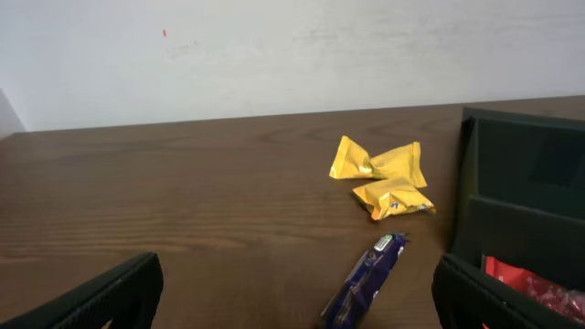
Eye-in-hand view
> Before grasping the shiny blue plastic snack packet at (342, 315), what lateral and vertical alignment move is needed? Reply in plain English.
The planar move that aligns the end effector with the shiny blue plastic snack packet is 3.5 cm to the right and 11.9 cm down.
> How much approach distance remains between the fingertips and the shiny blue plastic snack packet? Reply in plain English.
In the pointing direction, the distance still to close between the jaws and the shiny blue plastic snack packet is 7.3 cm.
